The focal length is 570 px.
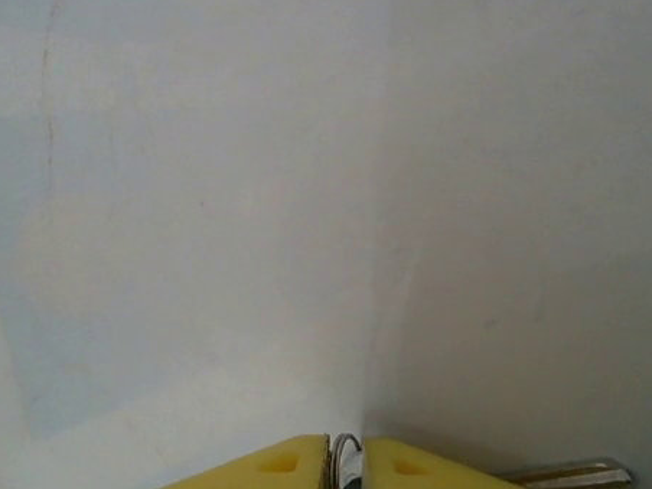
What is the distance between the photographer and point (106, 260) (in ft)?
0.52

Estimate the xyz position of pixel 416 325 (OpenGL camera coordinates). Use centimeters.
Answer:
(1.4, -1.2, -8.6)

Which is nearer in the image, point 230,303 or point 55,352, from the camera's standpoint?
point 230,303

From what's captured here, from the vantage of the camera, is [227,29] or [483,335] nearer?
[483,335]

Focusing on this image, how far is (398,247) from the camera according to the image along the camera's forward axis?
0.279ft

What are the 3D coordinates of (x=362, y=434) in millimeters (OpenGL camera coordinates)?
(7, -34, -99)

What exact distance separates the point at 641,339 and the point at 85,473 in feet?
0.69

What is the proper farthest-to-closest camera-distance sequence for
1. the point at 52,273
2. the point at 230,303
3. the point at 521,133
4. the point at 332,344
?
the point at 52,273 → the point at 230,303 → the point at 332,344 → the point at 521,133

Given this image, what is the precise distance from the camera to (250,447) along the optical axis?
0.415ft

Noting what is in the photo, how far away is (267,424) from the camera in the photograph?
119 mm

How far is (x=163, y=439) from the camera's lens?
157 mm

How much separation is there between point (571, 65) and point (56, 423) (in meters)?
0.23

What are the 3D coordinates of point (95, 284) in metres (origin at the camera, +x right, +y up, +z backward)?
(-0.067, -0.012, -0.166)

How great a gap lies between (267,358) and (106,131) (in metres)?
0.07

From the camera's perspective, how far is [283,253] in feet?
0.34

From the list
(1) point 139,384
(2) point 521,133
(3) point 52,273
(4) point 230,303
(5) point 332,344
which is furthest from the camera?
(3) point 52,273

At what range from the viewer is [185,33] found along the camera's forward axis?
11.1 centimetres

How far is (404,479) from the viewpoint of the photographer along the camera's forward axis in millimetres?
74

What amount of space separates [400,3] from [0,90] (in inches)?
6.32

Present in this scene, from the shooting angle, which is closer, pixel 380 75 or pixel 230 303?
pixel 380 75

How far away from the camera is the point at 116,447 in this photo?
7.22 inches

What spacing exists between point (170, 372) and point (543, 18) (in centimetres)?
11.9

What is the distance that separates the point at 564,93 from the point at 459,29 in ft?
0.05
